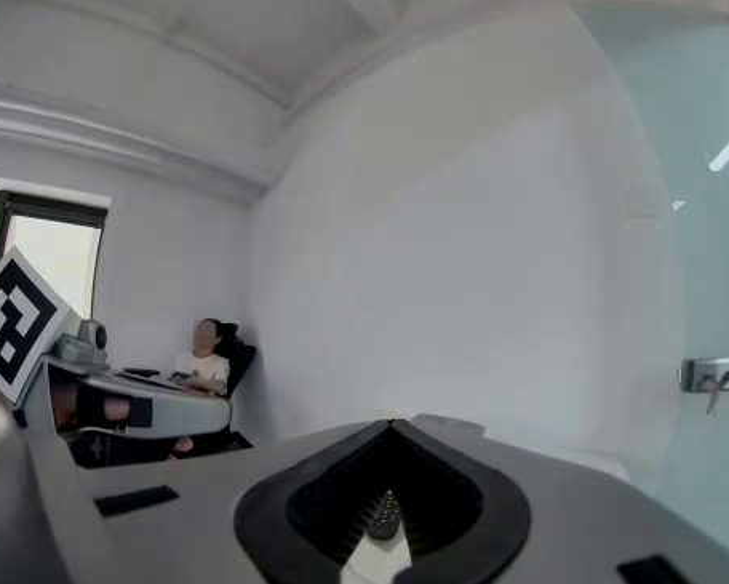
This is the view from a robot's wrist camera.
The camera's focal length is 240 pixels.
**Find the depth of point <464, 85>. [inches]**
The range from the camera to point <464, 85> is 30.7 in.

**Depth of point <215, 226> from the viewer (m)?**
The camera sees point <215, 226> at a depth of 1.754 m.

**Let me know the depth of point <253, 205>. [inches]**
The camera is separated from point <253, 205> by 73.5 in.

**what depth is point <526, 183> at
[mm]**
From the lens, point <526, 183> is about 618 mm away.

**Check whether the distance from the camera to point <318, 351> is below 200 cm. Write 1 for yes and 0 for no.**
1

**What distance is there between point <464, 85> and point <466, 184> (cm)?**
distance from point <464, 85> to point <466, 184> is roughly 49.2 cm

